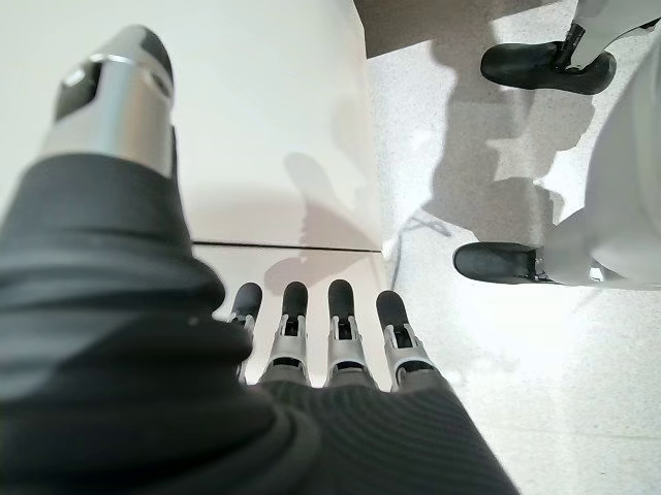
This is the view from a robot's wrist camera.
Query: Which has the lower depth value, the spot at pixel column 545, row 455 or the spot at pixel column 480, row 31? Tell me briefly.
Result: The spot at pixel column 545, row 455 is closest.
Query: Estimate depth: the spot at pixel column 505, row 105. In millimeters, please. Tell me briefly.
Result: That's 573 mm.
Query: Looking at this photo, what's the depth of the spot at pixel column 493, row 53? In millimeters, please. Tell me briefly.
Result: 557 mm.
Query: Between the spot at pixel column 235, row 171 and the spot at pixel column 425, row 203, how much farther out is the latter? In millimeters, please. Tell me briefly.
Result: Close to 414 mm.
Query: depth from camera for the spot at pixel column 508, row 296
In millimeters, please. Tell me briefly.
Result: Maybe 547 mm.
